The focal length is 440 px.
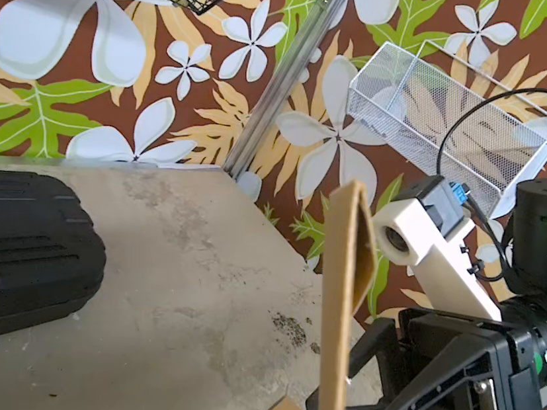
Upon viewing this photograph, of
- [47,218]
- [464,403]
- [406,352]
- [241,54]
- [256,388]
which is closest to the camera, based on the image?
[464,403]

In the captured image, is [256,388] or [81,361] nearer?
[81,361]

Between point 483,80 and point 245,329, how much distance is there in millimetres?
480

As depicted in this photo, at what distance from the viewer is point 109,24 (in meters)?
0.583

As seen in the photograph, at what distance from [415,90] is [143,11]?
1.350ft

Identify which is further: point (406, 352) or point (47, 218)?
point (47, 218)

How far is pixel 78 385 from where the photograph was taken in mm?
401

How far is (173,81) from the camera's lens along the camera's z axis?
70.2 cm

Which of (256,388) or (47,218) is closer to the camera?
(47,218)

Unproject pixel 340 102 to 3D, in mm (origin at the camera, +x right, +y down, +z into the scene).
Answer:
(125, -171, 794)

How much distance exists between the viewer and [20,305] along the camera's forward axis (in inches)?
15.13

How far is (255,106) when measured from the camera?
0.865 meters

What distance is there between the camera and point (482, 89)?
0.638 meters

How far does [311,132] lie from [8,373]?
59.0cm

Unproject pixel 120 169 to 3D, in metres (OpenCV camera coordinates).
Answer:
(-0.214, -0.047, 0.678)

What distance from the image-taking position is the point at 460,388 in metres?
0.225

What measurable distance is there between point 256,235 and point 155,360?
1.041 feet

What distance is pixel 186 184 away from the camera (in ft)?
2.458

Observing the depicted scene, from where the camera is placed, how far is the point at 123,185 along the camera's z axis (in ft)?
2.140

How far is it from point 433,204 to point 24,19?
1.583 feet

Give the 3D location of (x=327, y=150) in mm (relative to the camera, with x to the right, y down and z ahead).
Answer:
(104, -93, 812)

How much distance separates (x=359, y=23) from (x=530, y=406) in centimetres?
67.7

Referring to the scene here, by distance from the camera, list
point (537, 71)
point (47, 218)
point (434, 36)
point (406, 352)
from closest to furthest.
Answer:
point (406, 352)
point (47, 218)
point (537, 71)
point (434, 36)
